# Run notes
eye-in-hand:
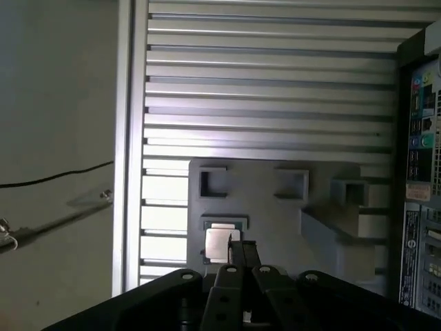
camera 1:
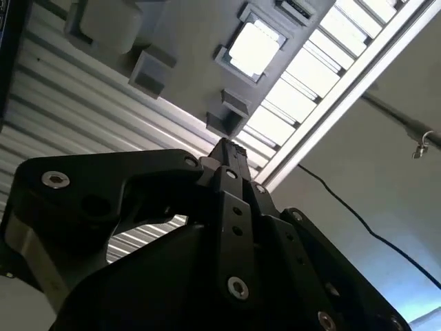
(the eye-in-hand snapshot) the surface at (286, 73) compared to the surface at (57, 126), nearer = the surface at (286, 73)
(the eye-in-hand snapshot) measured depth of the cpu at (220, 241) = 0.332 m
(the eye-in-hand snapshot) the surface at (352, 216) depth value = 0.345 m
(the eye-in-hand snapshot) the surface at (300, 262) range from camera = 0.347 m
